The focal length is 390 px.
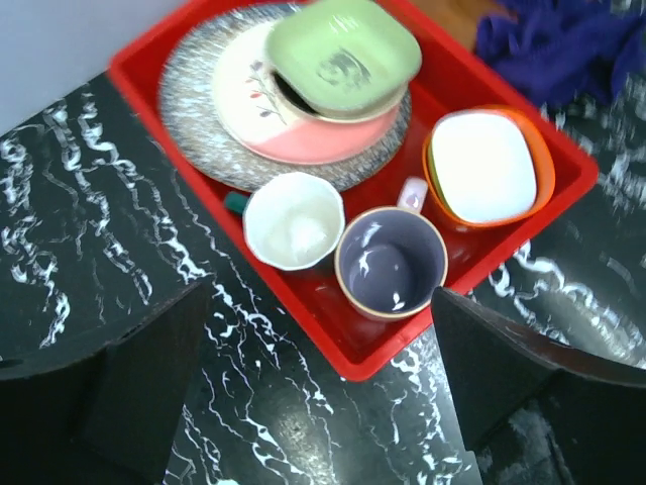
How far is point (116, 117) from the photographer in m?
0.51

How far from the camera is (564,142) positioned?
0.35 m

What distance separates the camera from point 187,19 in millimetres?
442

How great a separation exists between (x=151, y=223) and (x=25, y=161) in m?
0.21

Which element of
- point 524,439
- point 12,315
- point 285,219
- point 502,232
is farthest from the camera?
point 12,315

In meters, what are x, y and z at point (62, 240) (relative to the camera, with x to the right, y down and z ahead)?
(-0.318, -0.006, 0.472)

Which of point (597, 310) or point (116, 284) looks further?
point (116, 284)

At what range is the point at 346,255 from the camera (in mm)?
345

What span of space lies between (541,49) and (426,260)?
259mm

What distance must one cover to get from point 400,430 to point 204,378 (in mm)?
208

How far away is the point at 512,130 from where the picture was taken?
1.196 feet

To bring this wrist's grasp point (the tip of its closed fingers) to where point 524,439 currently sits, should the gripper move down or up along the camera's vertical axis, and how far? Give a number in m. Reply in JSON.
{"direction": "down", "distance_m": 0.021}

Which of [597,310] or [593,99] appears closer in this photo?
[597,310]

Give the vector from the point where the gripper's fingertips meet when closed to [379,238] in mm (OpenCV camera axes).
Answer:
(55, -26, 235)

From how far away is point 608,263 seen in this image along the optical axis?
0.40m

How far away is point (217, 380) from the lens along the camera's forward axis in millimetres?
413

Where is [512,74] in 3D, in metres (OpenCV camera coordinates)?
(0.196, -0.179, 0.406)

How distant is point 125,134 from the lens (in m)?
0.50

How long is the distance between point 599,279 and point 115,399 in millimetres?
447

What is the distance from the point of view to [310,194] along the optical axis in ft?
1.07

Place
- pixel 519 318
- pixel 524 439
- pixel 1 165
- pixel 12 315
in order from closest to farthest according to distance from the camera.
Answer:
pixel 524 439 < pixel 519 318 < pixel 12 315 < pixel 1 165

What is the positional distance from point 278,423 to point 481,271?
9.77 inches

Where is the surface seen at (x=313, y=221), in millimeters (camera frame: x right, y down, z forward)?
(-9, -20, 323)

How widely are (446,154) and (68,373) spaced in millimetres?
335

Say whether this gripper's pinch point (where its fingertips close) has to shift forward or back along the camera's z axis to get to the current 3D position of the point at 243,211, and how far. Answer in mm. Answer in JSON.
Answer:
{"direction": "forward", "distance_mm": 201}

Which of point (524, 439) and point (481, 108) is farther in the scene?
point (481, 108)

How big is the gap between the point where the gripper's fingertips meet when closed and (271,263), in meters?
0.17
